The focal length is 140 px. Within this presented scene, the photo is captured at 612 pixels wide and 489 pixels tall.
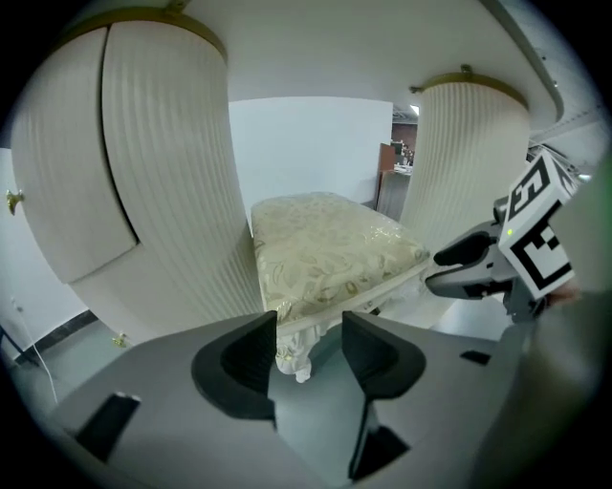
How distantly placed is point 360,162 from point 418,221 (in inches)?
43.61

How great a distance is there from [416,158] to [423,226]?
16.6cm

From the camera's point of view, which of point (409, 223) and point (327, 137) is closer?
point (409, 223)

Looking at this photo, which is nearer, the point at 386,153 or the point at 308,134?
the point at 308,134

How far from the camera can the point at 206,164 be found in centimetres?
15.5

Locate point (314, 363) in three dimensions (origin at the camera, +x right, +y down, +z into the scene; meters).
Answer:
(0.014, 0.377, 0.377)

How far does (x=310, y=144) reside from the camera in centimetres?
80.8

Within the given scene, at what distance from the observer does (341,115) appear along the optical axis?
2.729 feet

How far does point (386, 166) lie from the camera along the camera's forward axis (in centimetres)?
138.7

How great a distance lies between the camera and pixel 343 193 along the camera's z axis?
118.2 cm

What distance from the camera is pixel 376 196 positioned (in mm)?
1498

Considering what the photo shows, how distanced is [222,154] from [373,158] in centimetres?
149.5

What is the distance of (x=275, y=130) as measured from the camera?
643mm

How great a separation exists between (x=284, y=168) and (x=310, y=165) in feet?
0.64

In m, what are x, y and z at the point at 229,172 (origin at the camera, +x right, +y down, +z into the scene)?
(-0.140, -0.125, 0.215)

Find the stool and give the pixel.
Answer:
(325, 247)

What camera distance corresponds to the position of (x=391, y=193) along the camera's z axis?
1332 millimetres
